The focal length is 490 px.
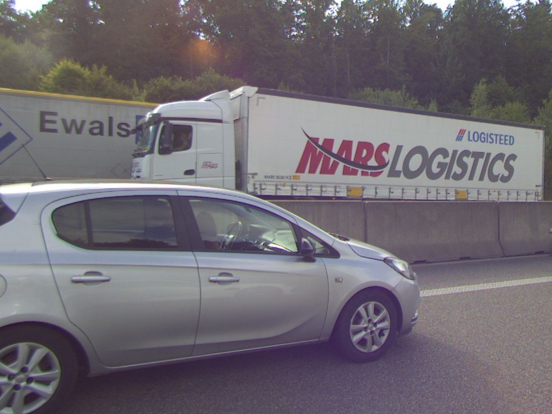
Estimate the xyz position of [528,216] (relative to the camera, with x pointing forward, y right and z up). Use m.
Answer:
(10.88, 5.85, -0.23)

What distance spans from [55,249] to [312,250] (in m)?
1.78

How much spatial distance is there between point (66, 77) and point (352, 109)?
29.1 meters

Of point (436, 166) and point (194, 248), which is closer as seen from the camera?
point (194, 248)

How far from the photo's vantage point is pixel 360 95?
142 feet

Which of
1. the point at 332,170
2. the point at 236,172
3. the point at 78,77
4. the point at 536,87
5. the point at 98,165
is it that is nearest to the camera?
the point at 236,172

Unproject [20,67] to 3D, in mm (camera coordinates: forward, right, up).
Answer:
(50949, -24565, 13075)

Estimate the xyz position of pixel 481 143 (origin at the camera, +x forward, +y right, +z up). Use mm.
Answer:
(18869, 8213, 2413)

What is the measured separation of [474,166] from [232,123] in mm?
9998

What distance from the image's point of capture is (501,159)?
19.3m

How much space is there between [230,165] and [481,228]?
7489 mm

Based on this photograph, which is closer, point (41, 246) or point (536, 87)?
point (41, 246)

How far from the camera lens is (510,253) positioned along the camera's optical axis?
406 inches

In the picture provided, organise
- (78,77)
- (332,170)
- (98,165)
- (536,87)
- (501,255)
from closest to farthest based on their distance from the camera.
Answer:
1. (501,255)
2. (332,170)
3. (98,165)
4. (78,77)
5. (536,87)

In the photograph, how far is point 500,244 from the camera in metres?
10.4

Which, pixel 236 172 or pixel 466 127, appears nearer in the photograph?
pixel 236 172

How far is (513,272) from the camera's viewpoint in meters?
8.10

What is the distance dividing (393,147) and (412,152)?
88 centimetres

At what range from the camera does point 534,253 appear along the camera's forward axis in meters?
10.2

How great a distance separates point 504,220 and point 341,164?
656cm

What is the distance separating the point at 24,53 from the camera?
180 feet

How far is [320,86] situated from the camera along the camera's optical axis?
67.1 metres

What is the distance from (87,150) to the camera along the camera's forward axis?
17.4m
